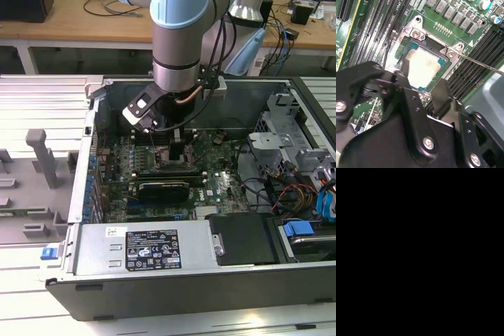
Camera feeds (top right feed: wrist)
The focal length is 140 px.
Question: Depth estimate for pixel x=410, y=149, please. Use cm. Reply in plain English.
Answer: Pixel x=410, y=149 has a depth from the camera of 6.1 cm.

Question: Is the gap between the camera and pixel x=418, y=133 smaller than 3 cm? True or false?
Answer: false

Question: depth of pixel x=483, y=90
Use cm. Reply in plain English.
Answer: The distance from the camera to pixel x=483, y=90 is 19.3 cm.

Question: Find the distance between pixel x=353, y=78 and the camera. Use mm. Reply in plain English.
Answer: Pixel x=353, y=78 appears at a camera distance of 80 mm.

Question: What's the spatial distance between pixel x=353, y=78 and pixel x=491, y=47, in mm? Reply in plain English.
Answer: The actual distance between pixel x=353, y=78 and pixel x=491, y=47 is close to 151 mm.

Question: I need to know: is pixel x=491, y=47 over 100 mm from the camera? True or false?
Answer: true

